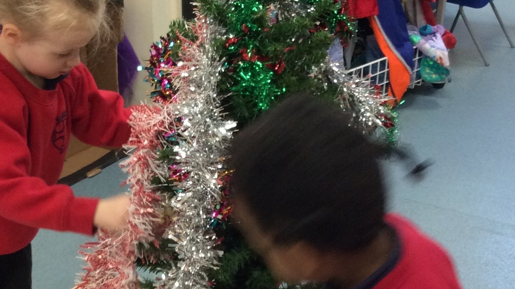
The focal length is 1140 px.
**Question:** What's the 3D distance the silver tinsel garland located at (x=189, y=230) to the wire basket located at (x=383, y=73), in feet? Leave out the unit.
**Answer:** 6.7

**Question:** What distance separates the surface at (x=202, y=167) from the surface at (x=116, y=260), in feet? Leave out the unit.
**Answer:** 0.7

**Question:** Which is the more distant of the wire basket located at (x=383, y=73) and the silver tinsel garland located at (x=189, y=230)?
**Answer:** wire basket

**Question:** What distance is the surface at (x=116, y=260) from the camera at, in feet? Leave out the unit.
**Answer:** 6.1

